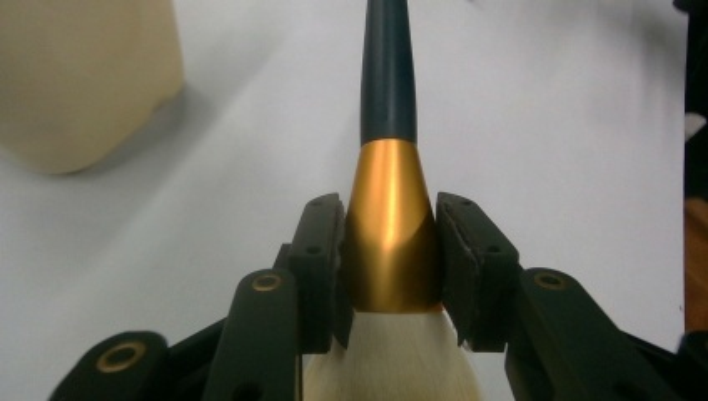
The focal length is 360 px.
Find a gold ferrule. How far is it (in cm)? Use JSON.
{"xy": [389, 248], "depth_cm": 8.2}
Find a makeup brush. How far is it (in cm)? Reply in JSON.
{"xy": [401, 363], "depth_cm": 7.2}
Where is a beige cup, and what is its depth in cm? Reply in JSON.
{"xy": [92, 71], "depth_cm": 12.3}
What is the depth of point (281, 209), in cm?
17.2
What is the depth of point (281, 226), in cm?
16.9
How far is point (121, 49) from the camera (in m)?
0.129
